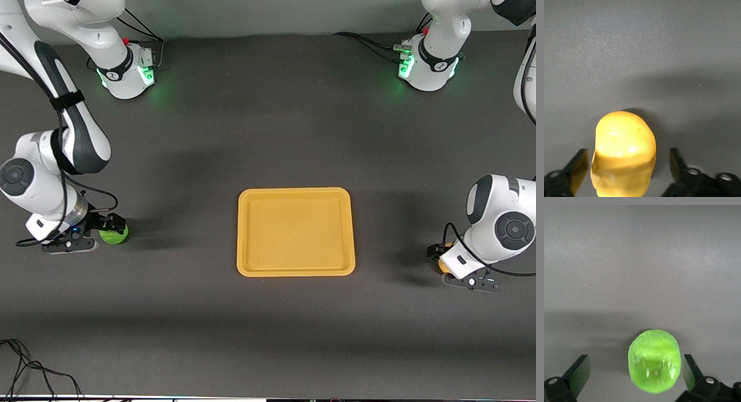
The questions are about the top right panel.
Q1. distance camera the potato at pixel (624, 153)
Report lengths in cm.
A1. 12.6 centimeters

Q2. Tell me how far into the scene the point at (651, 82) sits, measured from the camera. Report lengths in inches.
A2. 6.3 inches

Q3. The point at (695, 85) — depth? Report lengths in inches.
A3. 6.2 inches

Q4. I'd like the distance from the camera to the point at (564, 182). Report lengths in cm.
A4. 9.5 centimeters

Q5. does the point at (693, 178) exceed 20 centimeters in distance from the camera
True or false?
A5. false

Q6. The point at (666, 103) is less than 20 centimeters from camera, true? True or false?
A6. true

